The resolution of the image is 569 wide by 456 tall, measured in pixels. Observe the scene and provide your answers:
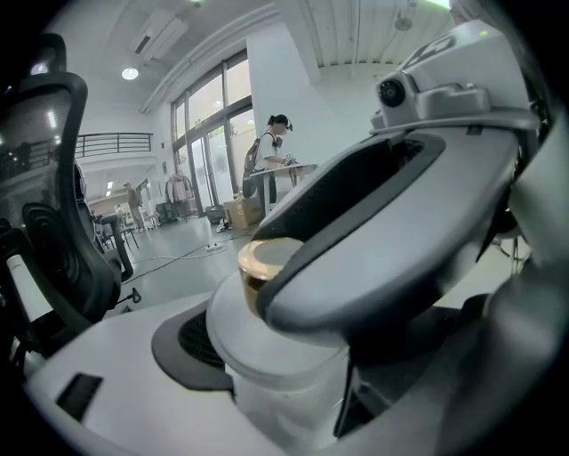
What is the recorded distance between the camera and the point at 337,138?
1.843 metres

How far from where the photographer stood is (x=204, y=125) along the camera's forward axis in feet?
9.215

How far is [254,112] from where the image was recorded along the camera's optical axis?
207.9 cm

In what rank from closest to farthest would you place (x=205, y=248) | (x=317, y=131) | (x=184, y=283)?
(x=184, y=283) < (x=205, y=248) < (x=317, y=131)

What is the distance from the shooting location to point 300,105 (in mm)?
1818

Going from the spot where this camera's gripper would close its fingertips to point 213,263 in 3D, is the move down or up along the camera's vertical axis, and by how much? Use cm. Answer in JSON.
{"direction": "down", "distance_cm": 30.1}

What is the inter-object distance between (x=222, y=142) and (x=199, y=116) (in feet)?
4.312

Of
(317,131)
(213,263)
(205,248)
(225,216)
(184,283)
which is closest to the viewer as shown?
(184,283)

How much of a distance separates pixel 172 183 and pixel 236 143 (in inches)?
88.55

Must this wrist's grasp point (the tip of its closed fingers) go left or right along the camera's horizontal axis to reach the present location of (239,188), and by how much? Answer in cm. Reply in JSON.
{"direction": "left", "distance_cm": 111.1}

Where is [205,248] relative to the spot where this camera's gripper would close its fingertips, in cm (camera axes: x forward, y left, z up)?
(136.1, 95.2, -21.3)

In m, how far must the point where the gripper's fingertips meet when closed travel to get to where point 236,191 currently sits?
3.474

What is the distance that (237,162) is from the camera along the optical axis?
9.763 feet

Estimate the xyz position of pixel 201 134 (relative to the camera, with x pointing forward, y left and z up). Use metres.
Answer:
(2.956, 2.305, 2.532)

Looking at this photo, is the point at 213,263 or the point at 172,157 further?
the point at 172,157

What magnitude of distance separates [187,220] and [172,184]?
1142 mm

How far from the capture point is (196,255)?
1.343 metres

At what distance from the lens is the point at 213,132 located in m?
2.872

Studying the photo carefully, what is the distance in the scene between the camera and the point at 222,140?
9.466ft

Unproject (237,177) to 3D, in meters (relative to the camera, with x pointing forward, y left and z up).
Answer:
(3.108, 1.146, 1.191)

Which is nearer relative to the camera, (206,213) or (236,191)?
(206,213)

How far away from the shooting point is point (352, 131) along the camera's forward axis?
1.727m

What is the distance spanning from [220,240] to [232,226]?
21.15 inches

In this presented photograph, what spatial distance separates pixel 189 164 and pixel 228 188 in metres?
1.634

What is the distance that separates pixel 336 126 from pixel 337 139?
226mm

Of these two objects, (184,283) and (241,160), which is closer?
(184,283)

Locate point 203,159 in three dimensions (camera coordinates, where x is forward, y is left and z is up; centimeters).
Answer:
(321.4, 228.0, 185.8)
